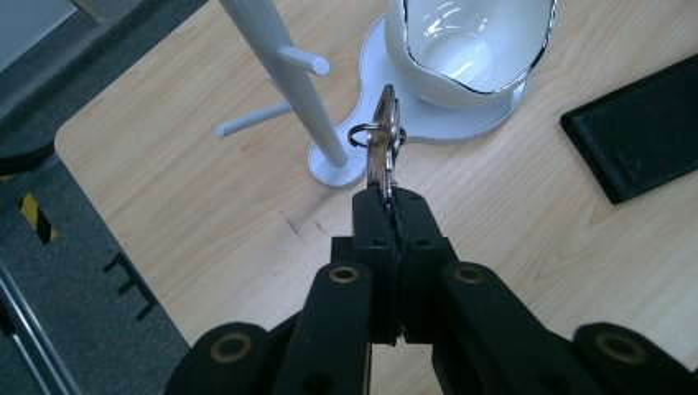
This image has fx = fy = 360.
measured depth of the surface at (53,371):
99 centimetres
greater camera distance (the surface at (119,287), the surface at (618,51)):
the surface at (119,287)
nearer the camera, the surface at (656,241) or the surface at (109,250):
the surface at (656,241)
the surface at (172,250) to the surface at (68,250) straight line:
97 centimetres
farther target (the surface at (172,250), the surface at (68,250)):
the surface at (68,250)
